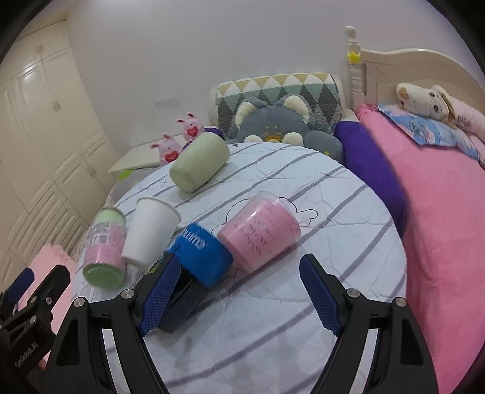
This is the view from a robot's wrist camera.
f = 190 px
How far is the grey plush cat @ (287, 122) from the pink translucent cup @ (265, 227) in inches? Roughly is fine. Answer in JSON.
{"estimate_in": 28}
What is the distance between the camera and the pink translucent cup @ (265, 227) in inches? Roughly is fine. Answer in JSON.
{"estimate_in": 7}
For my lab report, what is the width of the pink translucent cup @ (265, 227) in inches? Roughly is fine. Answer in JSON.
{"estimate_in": 3}
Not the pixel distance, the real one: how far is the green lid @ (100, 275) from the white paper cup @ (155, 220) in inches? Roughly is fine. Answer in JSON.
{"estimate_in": 4}
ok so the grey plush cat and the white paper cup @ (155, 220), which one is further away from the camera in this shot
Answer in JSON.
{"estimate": "grey plush cat"}
